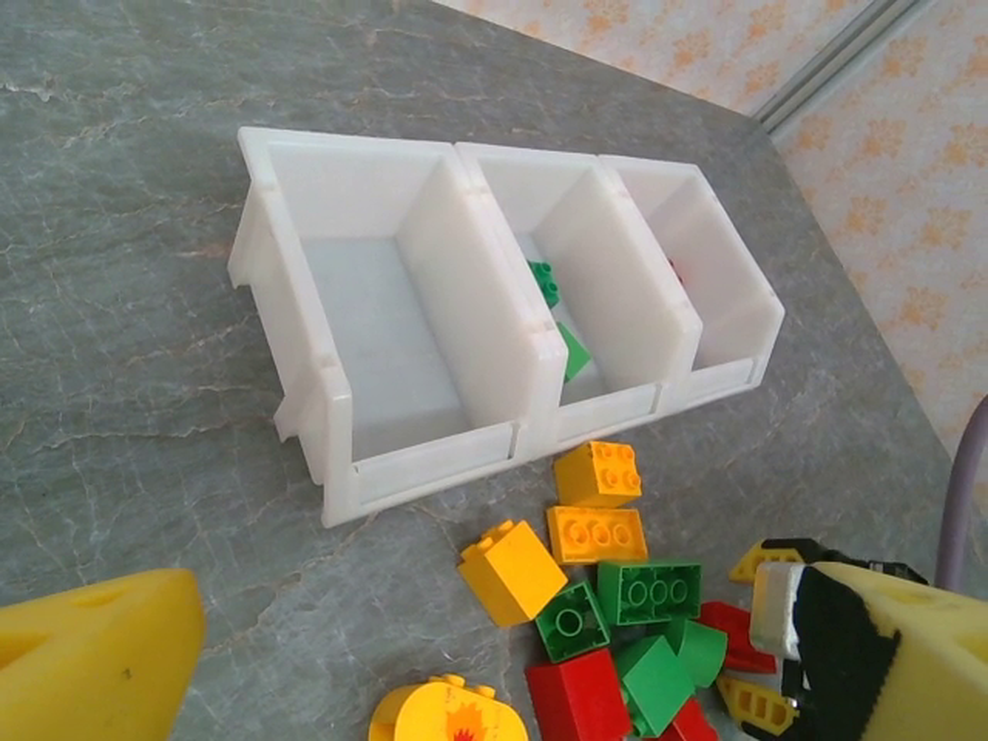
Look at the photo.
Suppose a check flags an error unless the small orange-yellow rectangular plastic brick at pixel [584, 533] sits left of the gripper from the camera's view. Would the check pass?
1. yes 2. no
2.
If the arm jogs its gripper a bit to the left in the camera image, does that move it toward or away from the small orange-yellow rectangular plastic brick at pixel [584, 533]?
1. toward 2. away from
2.
